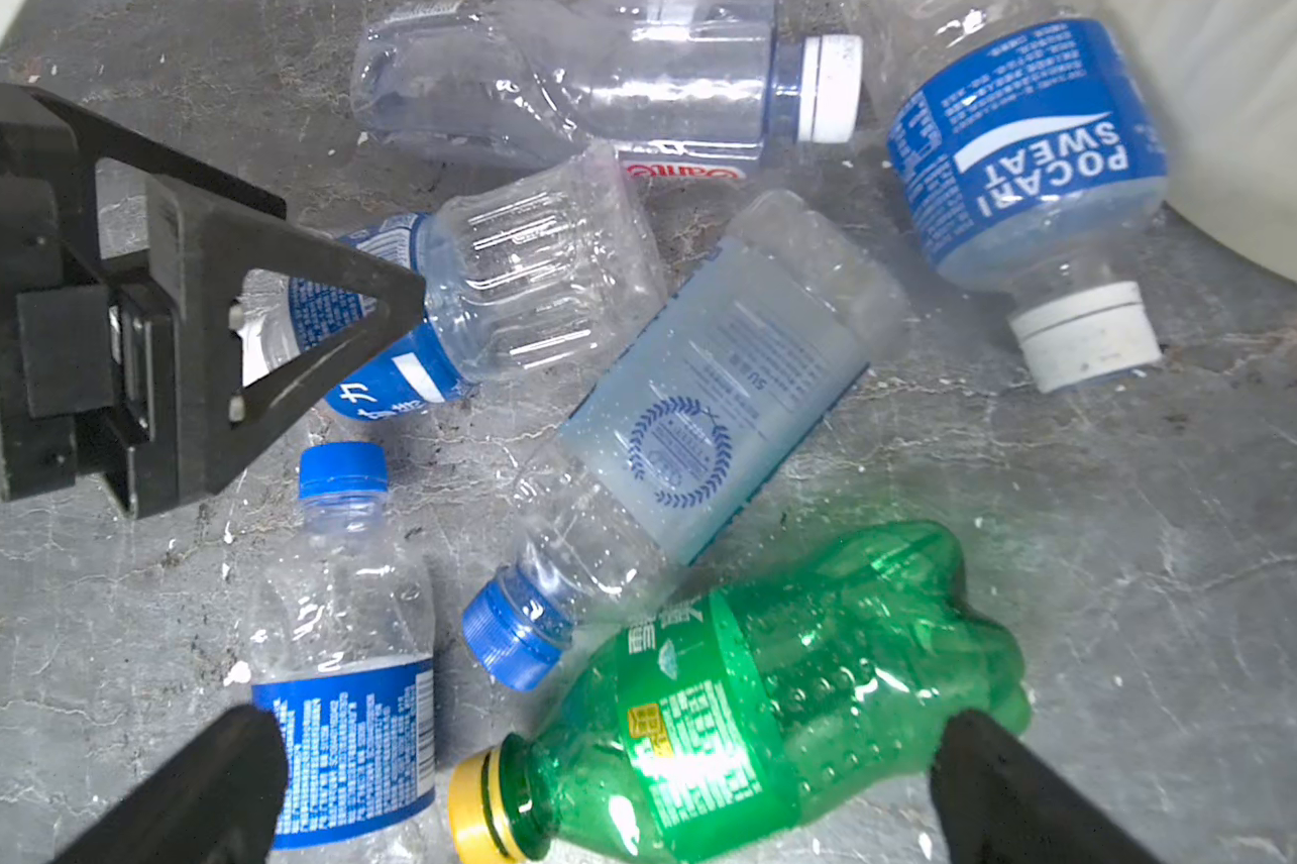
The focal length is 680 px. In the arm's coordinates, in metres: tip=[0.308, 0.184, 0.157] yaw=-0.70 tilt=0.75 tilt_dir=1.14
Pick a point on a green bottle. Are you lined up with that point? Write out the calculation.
Green bottle: pixel (753, 710)
Spot straight below the gripper: (687, 638)
Error right in the picture ≈ 0.016 m
Error up in the picture ≈ -0.015 m
Picture right, in the arm's axes = (cos(yaw), sin(yaw)) = (cos(-0.70), sin(-0.70)) = (0.765, -0.644)
Picture up, in the arm's axes = (-sin(yaw), cos(yaw)) = (0.644, 0.765)
Move = error right * picture right + error up * picture up = 0.016 * (0.765, -0.644) + (-0.015) * (0.644, 0.765) = (0.003, -0.022) m
Goal = tip + move = (0.308, 0.184) + (0.003, -0.022) = (0.311, 0.162) m
Distance to move = sqrt(0.003^2 + (-0.022)^2) = 0.022 m
Lined up (within 0.02 m)? 0.022 >= 0.02, so no
